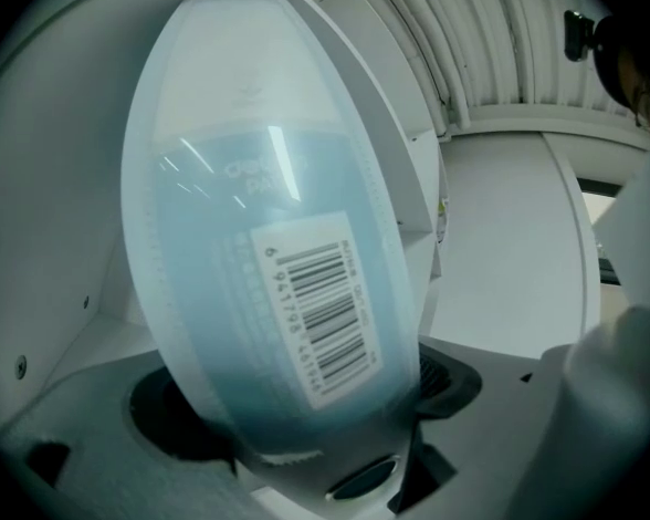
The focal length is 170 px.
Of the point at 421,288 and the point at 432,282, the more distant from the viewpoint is the point at 432,282.
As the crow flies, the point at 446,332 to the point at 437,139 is 0.846 m.
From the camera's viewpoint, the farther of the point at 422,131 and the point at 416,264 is the point at 422,131.
